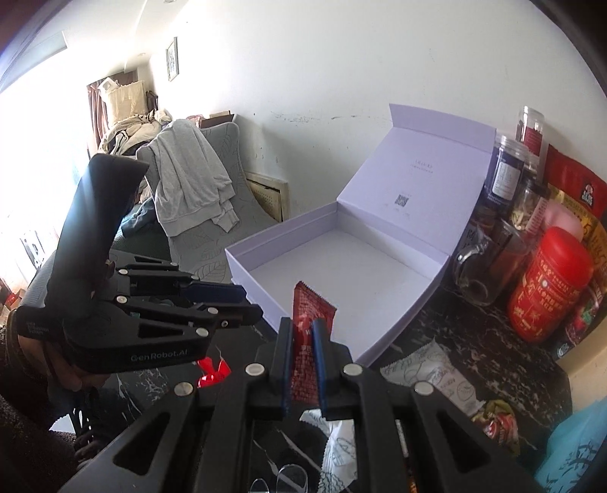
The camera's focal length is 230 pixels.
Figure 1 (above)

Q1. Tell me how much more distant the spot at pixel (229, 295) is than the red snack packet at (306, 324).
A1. The spot at pixel (229, 295) sits deeper in the scene than the red snack packet at (306, 324), by 7.4 centimetres.

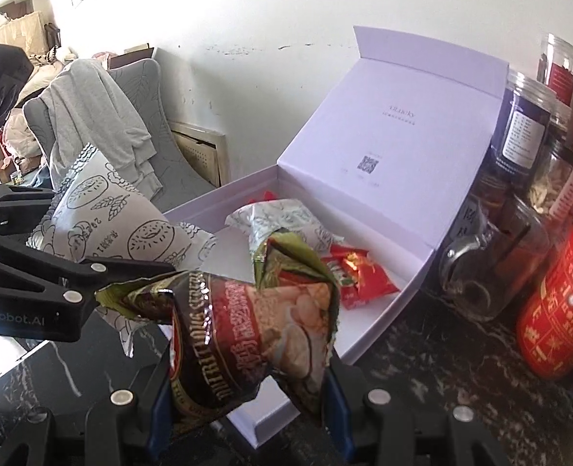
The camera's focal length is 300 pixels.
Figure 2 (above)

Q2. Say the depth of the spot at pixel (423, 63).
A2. Seen from the camera, the spot at pixel (423, 63) lies at a depth of 32.4 centimetres.

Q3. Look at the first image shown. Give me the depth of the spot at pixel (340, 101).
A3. The spot at pixel (340, 101) sits 54.8 centimetres from the camera.

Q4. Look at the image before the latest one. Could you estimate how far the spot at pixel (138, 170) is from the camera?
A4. From where the picture was taken, the spot at pixel (138, 170) is about 7.5 centimetres away.

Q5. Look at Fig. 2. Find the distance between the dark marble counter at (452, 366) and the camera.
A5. From the lens, the dark marble counter at (452, 366) is about 22.6 centimetres away.

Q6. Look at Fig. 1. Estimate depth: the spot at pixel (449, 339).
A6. Seen from the camera, the spot at pixel (449, 339) lies at a depth of 23.9 centimetres.

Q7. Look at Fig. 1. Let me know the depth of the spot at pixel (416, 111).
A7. The distance between the camera and the spot at pixel (416, 111) comes out to 33.6 centimetres.

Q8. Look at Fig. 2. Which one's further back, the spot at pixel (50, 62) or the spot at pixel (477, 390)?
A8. Out of the spot at pixel (50, 62) and the spot at pixel (477, 390), the one further from the camera is the spot at pixel (50, 62).

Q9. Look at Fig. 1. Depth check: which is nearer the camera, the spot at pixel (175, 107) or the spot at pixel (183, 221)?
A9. Of the spot at pixel (175, 107) and the spot at pixel (183, 221), the one in front from the camera's view is the spot at pixel (183, 221).

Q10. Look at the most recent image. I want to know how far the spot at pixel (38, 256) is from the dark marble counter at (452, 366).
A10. Measured in 3D, the distance from the spot at pixel (38, 256) to the dark marble counter at (452, 366) is 31.1 centimetres.

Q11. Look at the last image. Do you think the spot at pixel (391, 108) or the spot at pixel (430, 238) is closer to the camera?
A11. When the spot at pixel (391, 108) and the spot at pixel (430, 238) are compared by distance to the camera, the closer is the spot at pixel (430, 238).

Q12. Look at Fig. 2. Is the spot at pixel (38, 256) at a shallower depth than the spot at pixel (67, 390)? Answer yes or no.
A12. yes

